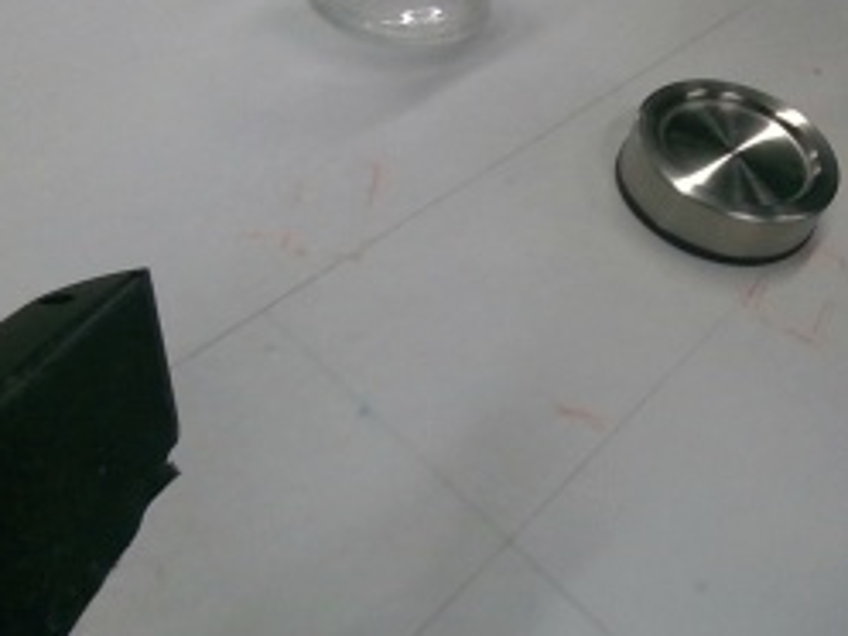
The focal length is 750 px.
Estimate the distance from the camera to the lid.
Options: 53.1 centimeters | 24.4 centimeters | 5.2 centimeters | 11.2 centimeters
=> 24.4 centimeters
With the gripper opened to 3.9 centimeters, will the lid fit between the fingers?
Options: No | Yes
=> No
